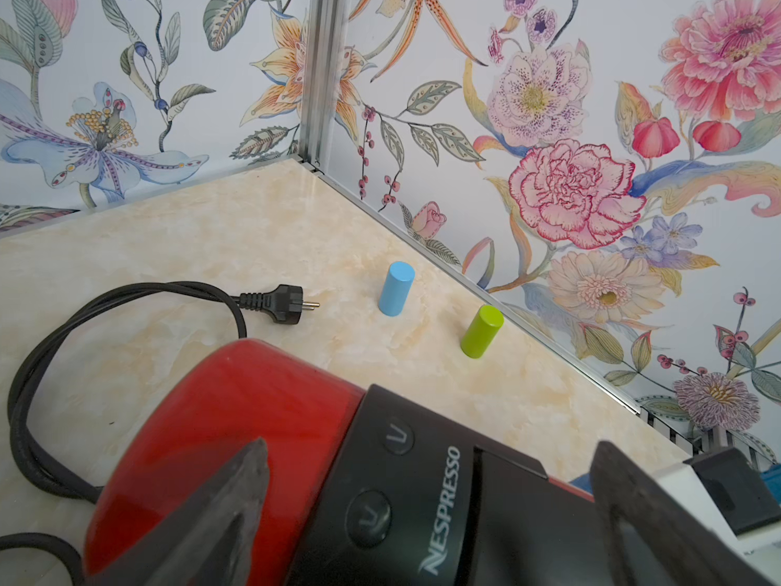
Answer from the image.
Relative to my gripper, is the green cylinder at (486, 323) on the left or the right?
right
Estimate how much forward motion is left before the fingertips draw even with the blue cylinder at (399, 279). Roughly is fine.
27cm
Please say whether the blue cylinder at (399, 279) lies to the right of the robot's hand.
no
